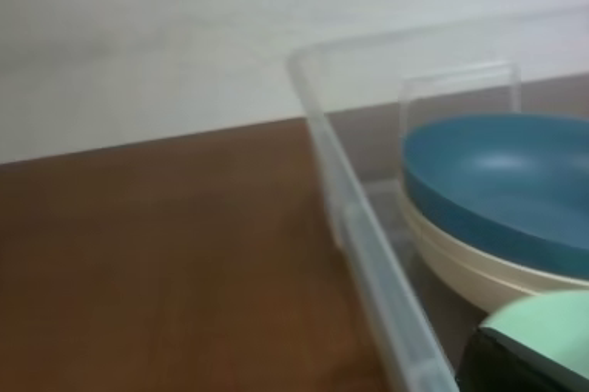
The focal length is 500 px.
[request] In 3D, how far are the fingertips from the white bowl @ (491, 280)?
[a] 4.7 inches
[b] 8.5 inches
[c] 15.4 inches
[d] 28.0 inches
[reply] b
[request] Looking at the image, how far left or right of the fingertips is the blue bowl @ (572, 195)?
[a] right: 9.7 inches
[b] left: 9.7 inches
[reply] a
[request] Report the distance the blue bowl @ (572, 195) lies ahead of the fingertips along the gripper's heading.
[a] 2.0 inches
[b] 4.4 inches
[c] 9.6 inches
[reply] c
